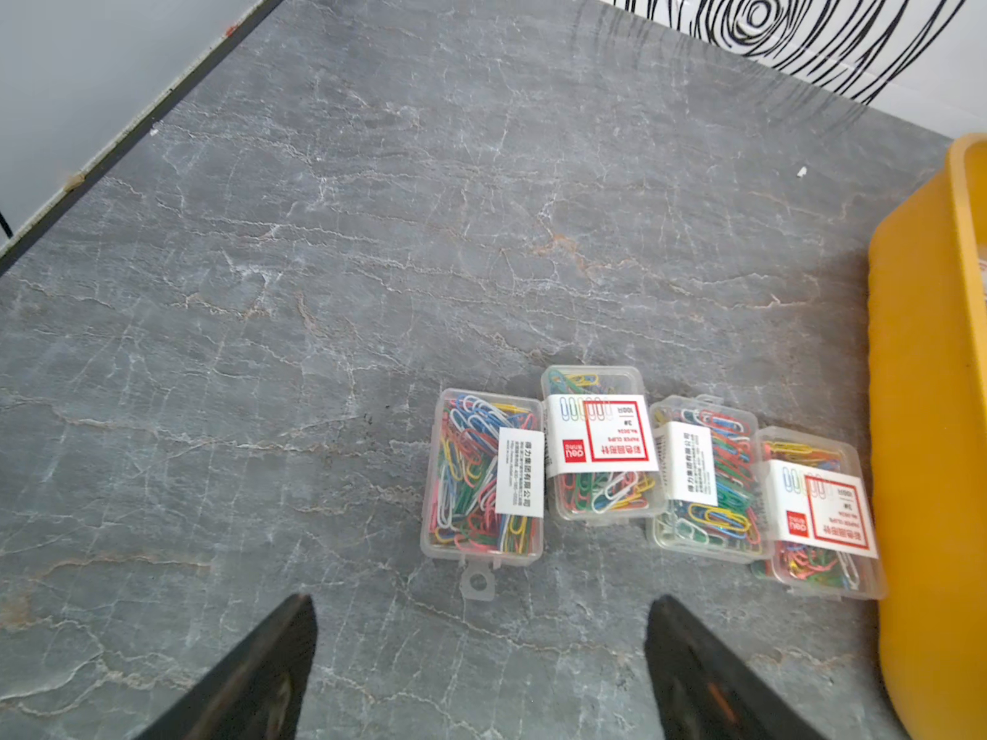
Q: The shallow yellow plastic tray at 965,638 left of the gripper? Reply YES or NO.
A: NO
Q: vertical offset, wrist-cam image, gripper line to the shallow yellow plastic tray at 965,638
Measure in inches.
A: Seen from the wrist camera, the shallow yellow plastic tray at 965,638 sits off the gripper axis vertically, at 2.5 inches down.
Q: How far away along the pointing direction is the shallow yellow plastic tray at 965,638 from the gripper fingertips in inches?
A: The approach depth from the fingertips to the shallow yellow plastic tray at 965,638 is about 1.3 inches.
